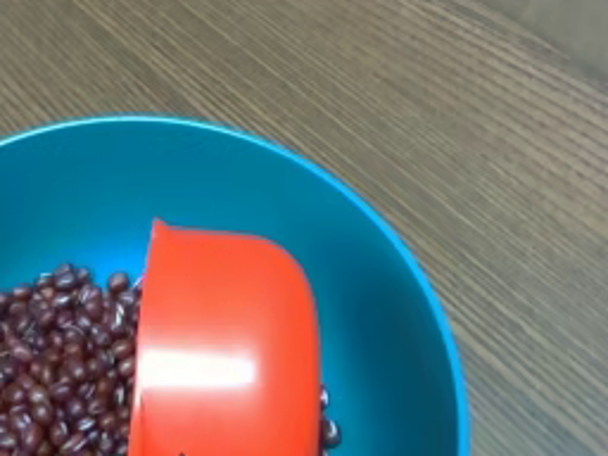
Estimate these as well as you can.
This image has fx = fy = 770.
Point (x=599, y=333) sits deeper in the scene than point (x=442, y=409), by 13.5 cm.
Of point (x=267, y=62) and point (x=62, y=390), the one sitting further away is point (x=267, y=62).
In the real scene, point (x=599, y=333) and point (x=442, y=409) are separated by 15.7 cm, point to point.
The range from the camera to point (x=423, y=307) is 20.2 cm.
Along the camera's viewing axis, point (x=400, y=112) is 38.2 cm out.
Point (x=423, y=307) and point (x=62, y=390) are 10.5 cm apart.
